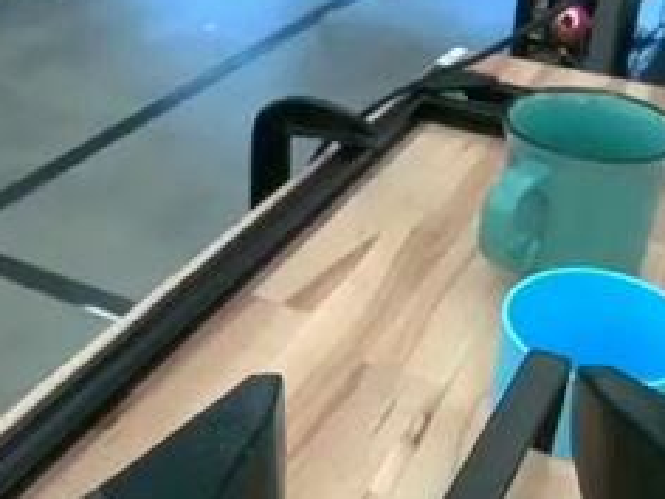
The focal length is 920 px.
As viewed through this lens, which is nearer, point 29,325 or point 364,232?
point 364,232

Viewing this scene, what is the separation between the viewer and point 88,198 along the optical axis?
2.368m

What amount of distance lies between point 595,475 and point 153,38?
344.5 cm

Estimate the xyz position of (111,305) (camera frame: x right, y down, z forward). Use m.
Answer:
(-0.476, 0.121, 1.975)

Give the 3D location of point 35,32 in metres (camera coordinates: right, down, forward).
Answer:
(-1.102, -0.805, 3.393)

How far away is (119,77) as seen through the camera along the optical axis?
3055 mm

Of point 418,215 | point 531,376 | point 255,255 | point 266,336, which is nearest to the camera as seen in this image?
point 531,376

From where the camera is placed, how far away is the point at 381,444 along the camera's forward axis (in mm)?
459

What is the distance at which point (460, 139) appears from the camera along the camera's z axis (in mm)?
767

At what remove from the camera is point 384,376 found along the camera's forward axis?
50.5cm

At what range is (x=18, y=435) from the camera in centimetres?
43.5

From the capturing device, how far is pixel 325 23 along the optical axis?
3.568 meters

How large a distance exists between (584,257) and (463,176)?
0.167 metres

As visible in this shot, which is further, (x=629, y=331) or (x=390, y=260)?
(x=390, y=260)

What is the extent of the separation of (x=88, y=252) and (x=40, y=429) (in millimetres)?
1760

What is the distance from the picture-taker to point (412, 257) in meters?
0.609

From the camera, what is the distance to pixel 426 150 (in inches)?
29.27

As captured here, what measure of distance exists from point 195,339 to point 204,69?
2711 millimetres

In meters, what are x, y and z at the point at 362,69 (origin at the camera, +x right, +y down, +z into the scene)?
(0.104, -0.627, 3.177)

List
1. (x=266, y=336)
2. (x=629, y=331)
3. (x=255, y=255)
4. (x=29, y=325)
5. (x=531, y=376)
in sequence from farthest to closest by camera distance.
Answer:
1. (x=29, y=325)
2. (x=255, y=255)
3. (x=266, y=336)
4. (x=629, y=331)
5. (x=531, y=376)

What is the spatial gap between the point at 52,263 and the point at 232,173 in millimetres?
593

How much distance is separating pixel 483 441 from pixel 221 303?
0.361 m

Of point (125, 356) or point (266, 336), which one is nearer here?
point (125, 356)
